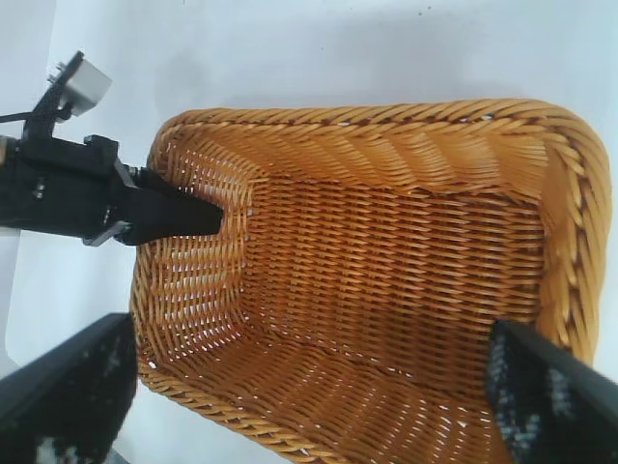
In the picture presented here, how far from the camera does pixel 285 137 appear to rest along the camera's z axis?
0.301 metres

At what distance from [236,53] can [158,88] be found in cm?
10.5

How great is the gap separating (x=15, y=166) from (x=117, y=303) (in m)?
0.255

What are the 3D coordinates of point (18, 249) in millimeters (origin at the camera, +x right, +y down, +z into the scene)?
(-365, 35, 622)

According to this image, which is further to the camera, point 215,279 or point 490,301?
point 215,279

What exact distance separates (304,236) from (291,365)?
3.62 inches

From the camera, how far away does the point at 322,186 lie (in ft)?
1.182

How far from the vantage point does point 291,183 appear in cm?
37.8

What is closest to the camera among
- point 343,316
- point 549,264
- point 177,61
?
point 549,264

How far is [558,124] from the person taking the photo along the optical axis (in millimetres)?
199

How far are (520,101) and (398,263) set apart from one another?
5.45 inches

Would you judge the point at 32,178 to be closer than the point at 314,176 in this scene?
Yes

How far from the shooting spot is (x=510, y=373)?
4.30 inches

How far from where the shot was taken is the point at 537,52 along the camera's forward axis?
0.288m

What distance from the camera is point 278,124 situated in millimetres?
292

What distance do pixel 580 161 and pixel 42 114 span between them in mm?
268

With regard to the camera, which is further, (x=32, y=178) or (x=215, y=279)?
(x=215, y=279)

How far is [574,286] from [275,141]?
187 mm

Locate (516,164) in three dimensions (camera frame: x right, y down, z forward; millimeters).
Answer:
(99, -28, 243)

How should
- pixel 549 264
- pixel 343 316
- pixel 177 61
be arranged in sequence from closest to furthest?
pixel 549 264
pixel 343 316
pixel 177 61

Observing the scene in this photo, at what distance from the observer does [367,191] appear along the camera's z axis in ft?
1.106

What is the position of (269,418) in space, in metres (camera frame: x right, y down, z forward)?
(-0.023, 0.107, 0.272)

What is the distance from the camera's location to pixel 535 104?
0.205 m
